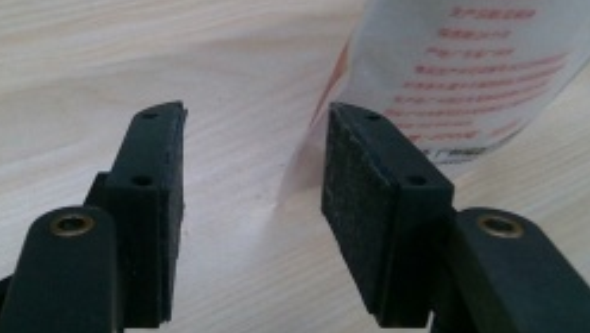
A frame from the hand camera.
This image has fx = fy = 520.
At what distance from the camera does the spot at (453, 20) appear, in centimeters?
11.5 centimeters.
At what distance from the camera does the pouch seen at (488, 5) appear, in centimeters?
11.3 centimeters.
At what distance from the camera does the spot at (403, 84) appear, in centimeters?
13.1 centimeters.
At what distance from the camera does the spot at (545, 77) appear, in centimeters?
14.9 centimeters.
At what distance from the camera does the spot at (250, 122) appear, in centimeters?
19.6 centimeters.
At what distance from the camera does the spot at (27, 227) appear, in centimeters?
15.1 centimeters.
